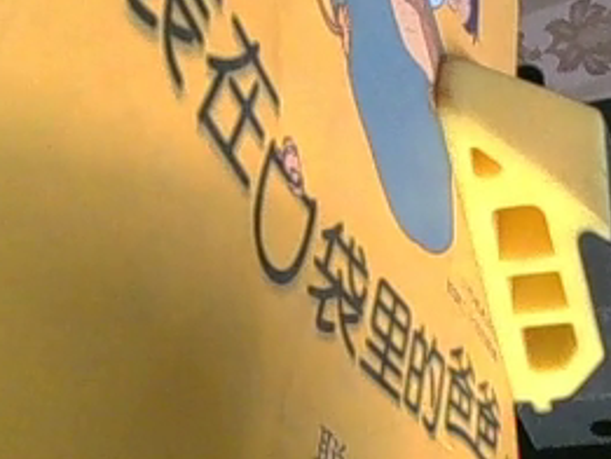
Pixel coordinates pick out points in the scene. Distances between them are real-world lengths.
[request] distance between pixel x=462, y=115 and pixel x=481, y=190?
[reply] About 1.4 centimetres
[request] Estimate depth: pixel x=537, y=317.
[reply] About 16.2 centimetres
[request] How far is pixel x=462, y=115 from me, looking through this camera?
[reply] About 15.2 centimetres
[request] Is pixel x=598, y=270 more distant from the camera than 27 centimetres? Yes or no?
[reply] No
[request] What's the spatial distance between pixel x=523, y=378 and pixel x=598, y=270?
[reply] About 2.6 centimetres
